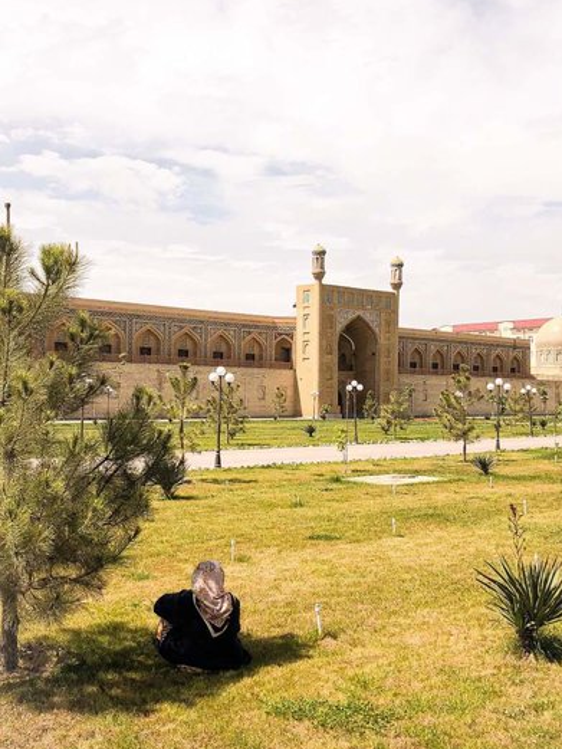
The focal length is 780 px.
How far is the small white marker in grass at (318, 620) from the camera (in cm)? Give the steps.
Edge pixels: (317, 602), (319, 638)
True span ≈ 32.7 cm
Span in the image = sqrt((319 - 317)^2 + (638 - 602)^2) = 36 px
Distance = focal length * true span / span in the image = 780 * 32.7 / 36 = 708.5 cm
